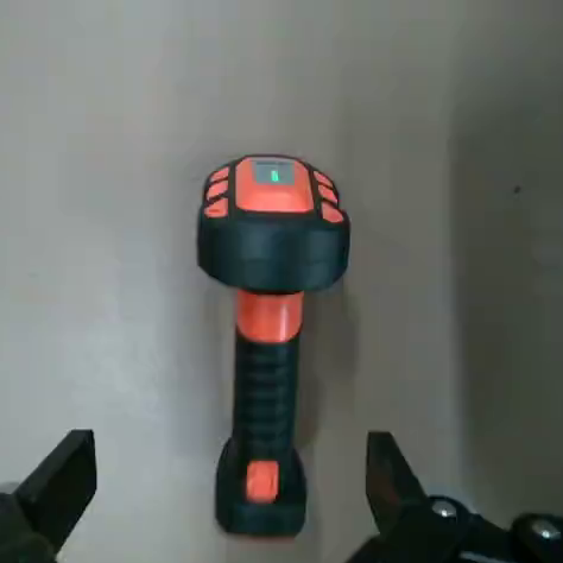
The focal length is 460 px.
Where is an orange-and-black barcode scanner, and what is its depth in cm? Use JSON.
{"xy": [273, 222], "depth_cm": 18.5}
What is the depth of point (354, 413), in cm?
29.2
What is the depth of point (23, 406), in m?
0.286
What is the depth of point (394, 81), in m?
0.268
